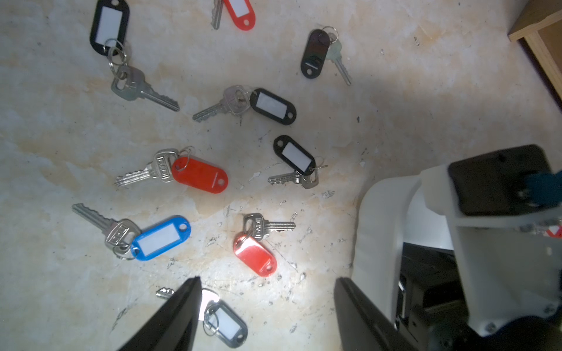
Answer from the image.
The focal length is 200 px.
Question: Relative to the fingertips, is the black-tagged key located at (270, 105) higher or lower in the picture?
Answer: Higher.

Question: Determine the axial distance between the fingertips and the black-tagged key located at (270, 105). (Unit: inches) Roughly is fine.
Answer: Approx. 5 in.

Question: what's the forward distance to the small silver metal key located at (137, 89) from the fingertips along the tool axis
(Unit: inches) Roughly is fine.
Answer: Approx. 5 in.

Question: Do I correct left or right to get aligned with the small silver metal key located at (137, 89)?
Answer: Left.

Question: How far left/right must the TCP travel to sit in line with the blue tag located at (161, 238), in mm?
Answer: Left: 96 mm.

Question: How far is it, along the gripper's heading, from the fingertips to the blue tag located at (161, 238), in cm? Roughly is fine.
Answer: Approx. 6 cm.

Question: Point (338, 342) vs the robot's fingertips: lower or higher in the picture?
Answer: Lower.

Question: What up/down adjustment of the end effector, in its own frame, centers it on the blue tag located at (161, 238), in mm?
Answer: Down: 32 mm.

